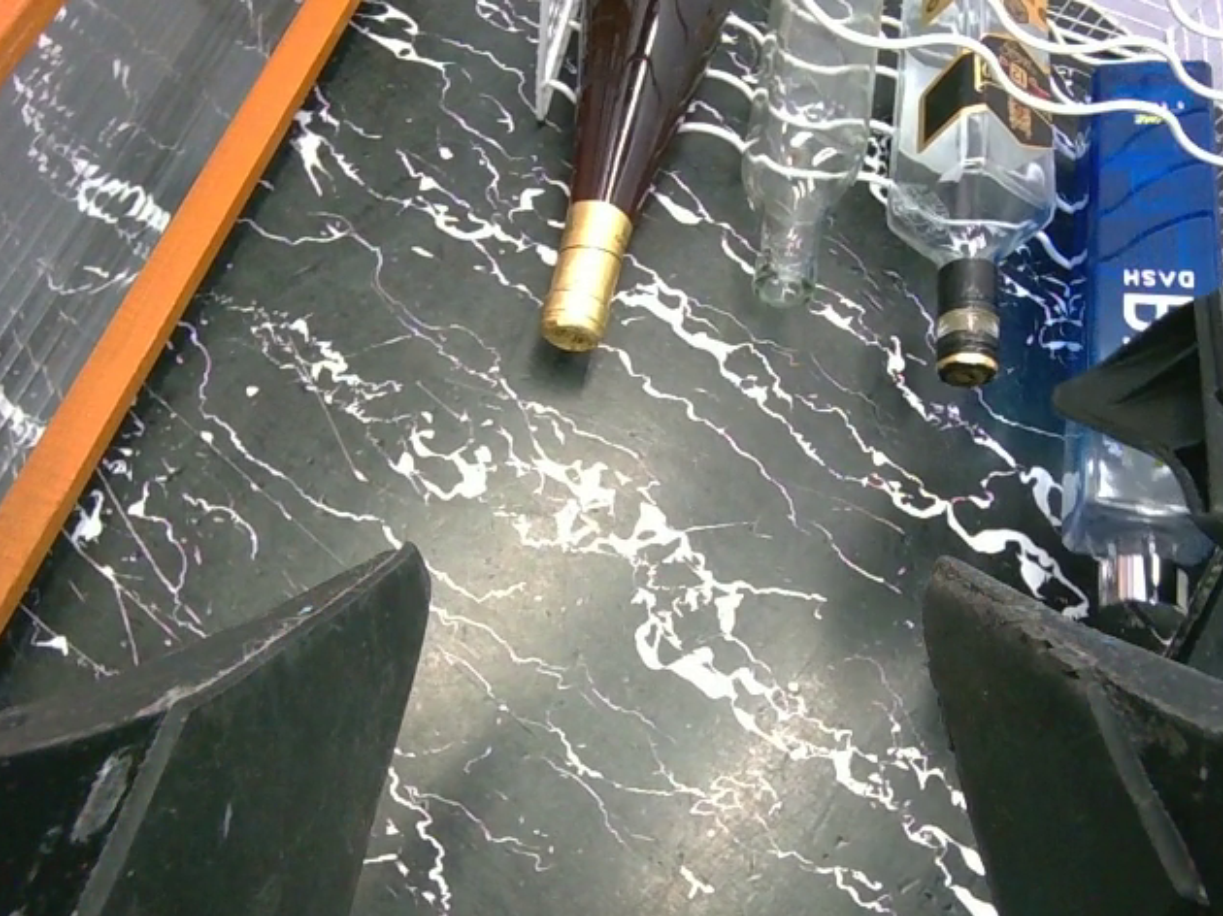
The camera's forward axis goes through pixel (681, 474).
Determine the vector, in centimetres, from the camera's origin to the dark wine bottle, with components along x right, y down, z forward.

(-1.6, -20.7, 39.6)

